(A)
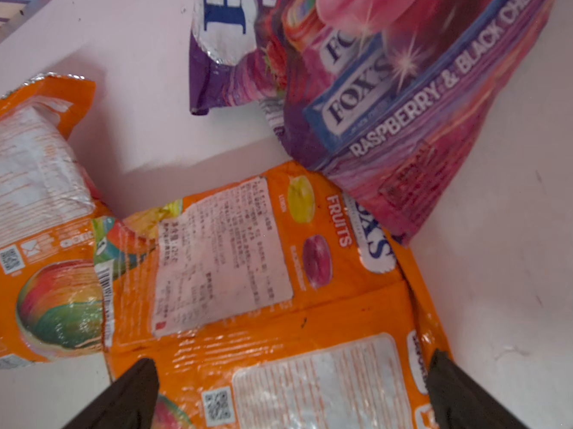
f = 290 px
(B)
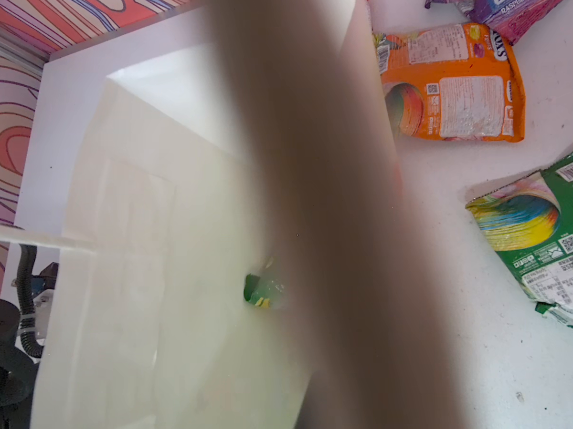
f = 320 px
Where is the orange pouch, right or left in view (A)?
Left.
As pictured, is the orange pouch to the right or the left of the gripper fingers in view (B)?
Right.
